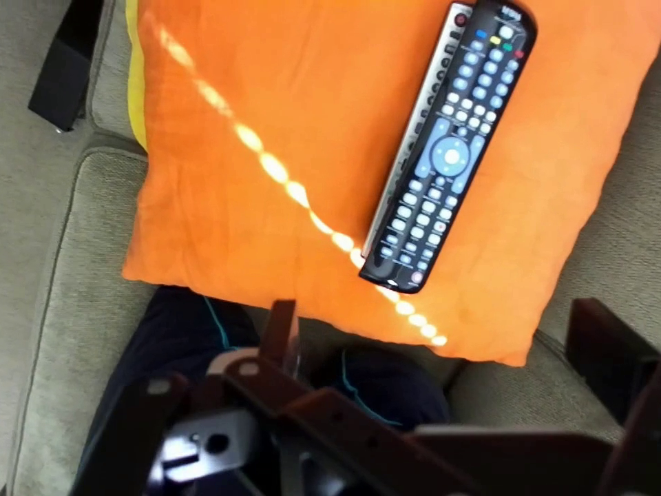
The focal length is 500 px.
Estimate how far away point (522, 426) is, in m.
0.539
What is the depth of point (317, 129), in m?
0.365
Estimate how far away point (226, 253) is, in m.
0.416
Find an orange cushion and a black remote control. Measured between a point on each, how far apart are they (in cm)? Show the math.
Orange cushion: at (284, 78), depth: about 35.2 cm
Black remote control: at (498, 38), depth: about 32.1 cm
Offset in the image plane: about 14.0 cm
Depth offset = 35.2 - 32.1 = 3.1 cm
Straight-line distance = sqrt(offset in the image plane^2 + depth offset^2) = sqrt(14.0^2 + 3.1^2) = 14.3 cm
